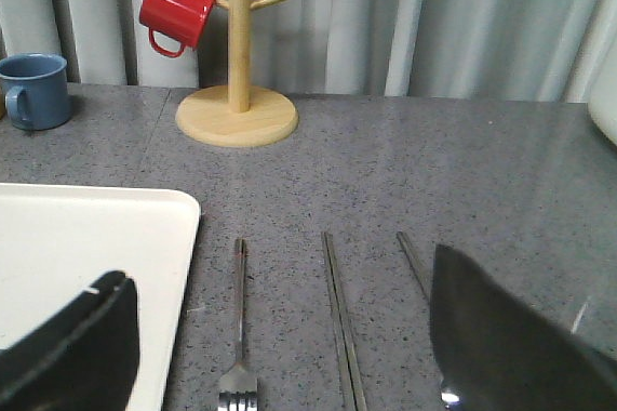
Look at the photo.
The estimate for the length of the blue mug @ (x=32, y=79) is 9 cm.
